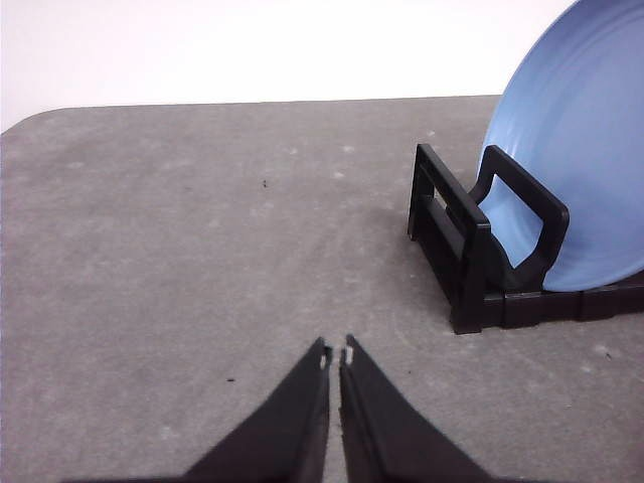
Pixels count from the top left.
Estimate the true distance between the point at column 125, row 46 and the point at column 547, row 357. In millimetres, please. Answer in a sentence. They're about 665 millimetres apart.
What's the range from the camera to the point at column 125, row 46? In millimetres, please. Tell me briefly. About 651 millimetres.
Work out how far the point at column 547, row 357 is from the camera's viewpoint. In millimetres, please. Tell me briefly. Estimated at 267 millimetres.
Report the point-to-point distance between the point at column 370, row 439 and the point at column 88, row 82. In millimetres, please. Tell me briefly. 747 millimetres
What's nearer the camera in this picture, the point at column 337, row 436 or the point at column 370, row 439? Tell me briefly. Should be the point at column 370, row 439.
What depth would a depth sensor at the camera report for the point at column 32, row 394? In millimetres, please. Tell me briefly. Roughly 249 millimetres from the viewpoint.
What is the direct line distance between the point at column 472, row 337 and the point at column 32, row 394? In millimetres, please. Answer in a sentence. I'd say 252 millimetres.
